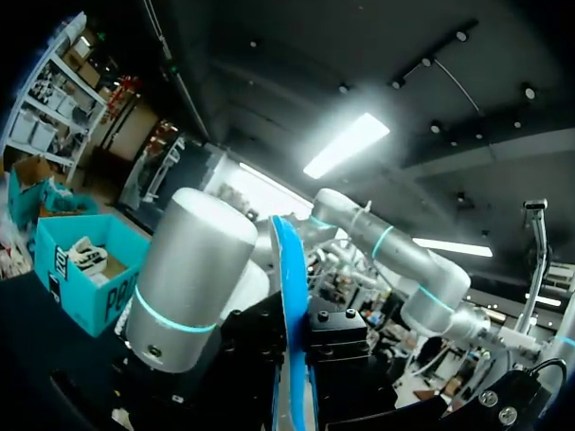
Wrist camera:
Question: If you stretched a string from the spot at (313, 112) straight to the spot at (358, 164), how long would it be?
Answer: Just about 1.10 meters.

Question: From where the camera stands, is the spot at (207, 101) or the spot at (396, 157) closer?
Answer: Closer: the spot at (396, 157)

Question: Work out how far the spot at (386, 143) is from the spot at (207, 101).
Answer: My estimate is 3.27 meters.

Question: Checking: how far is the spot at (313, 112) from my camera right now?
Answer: About 2.57 meters from the camera.

